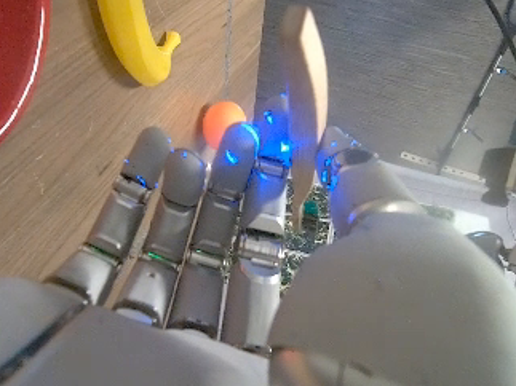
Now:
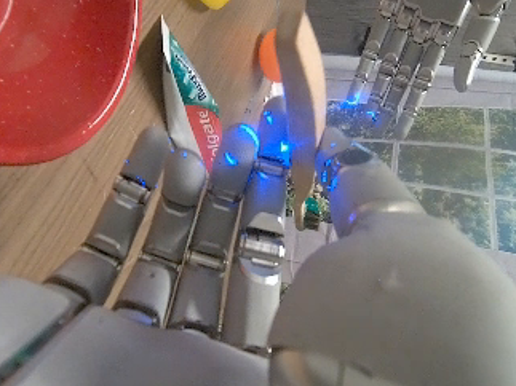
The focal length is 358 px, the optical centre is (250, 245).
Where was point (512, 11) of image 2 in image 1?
[432, 124]
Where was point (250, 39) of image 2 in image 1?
[193, 107]
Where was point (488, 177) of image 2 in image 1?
hidden
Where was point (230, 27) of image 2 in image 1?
[173, 93]
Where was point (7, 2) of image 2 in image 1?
out of view
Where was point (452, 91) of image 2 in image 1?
hidden
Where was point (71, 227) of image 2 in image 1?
out of view
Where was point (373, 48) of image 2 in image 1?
hidden
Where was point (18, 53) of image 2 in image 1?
out of view
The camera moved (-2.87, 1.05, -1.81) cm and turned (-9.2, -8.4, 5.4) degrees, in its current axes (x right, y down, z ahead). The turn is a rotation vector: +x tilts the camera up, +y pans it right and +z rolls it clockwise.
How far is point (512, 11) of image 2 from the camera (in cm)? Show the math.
In image 1: (432, 124)
Lens distortion: small, but non-square pixels can throw off triangulation
Depth by eye ≈ 166.2 cm
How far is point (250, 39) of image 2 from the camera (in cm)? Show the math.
In image 1: (193, 107)
Lens distortion: small, but non-square pixels can throw off triangulation
Depth by eye ≈ 52.3 cm
